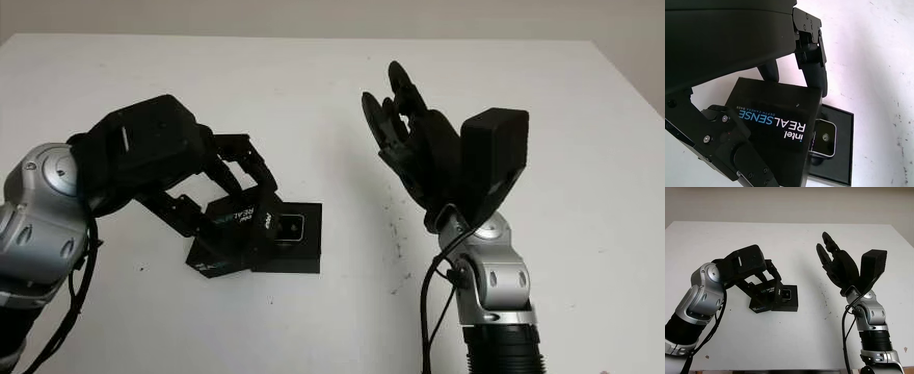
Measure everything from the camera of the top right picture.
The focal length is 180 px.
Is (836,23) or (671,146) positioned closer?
(671,146)

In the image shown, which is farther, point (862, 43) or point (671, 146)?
point (862, 43)

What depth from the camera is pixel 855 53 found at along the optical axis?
0.320m

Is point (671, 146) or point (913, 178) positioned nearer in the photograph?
point (671, 146)

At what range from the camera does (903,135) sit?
0.286 metres

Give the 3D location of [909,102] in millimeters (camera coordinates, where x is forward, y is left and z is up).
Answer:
(312, -200, -15)

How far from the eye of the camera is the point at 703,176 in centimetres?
19.5

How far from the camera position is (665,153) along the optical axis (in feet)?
0.638

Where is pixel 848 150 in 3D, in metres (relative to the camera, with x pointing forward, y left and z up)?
(0.217, -0.069, -0.067)

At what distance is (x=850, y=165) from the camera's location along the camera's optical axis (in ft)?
0.684

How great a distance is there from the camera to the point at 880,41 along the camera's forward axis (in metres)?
0.346

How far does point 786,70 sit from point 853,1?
222mm

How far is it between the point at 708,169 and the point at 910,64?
0.371 meters

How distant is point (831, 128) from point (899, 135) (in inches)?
5.56

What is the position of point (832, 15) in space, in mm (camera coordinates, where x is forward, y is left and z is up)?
(339, -79, 146)

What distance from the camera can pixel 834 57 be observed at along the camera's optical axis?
0.305 m

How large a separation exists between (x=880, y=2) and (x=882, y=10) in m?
0.023

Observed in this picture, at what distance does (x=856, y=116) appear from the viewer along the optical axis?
0.276m

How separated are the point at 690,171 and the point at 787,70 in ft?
0.587

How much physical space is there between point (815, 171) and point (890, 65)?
0.244 m

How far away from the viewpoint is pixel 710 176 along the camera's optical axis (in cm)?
19.6

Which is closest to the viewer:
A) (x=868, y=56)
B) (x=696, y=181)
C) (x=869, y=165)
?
(x=696, y=181)

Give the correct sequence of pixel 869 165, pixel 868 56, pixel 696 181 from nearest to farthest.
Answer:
pixel 696 181 → pixel 869 165 → pixel 868 56
